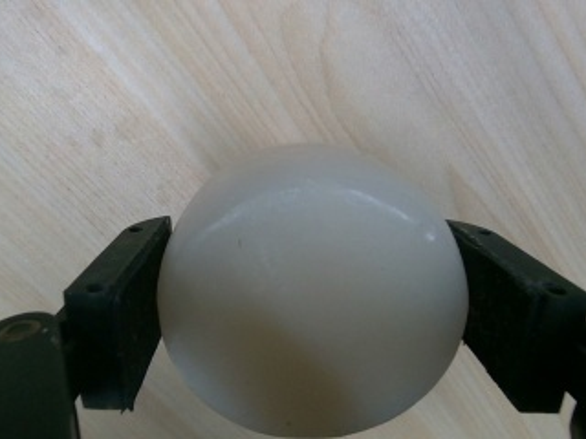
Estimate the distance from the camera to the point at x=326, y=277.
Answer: about 0.075m
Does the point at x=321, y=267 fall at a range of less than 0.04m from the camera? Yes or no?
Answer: no
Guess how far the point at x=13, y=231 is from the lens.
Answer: about 0.141m
